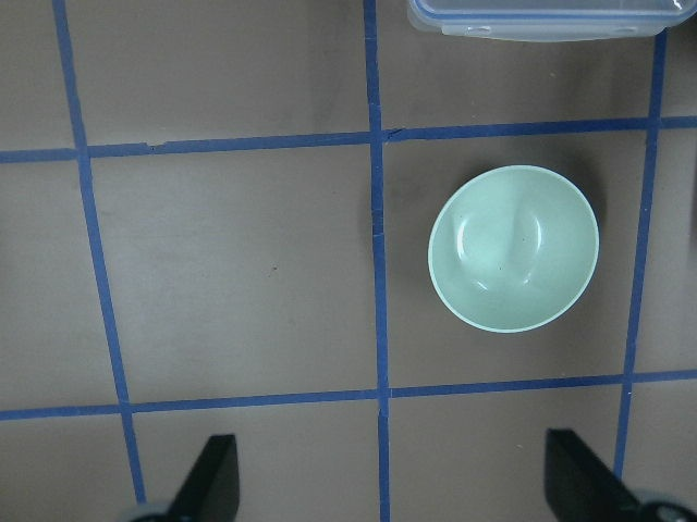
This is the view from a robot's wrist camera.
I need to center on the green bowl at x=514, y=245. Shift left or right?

right

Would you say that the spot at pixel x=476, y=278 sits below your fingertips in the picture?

no

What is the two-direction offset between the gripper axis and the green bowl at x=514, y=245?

13.2 centimetres to the right and 4.0 centimetres up

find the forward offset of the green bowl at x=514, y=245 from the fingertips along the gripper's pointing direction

approximately 29.4 centimetres

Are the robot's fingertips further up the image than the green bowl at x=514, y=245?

no

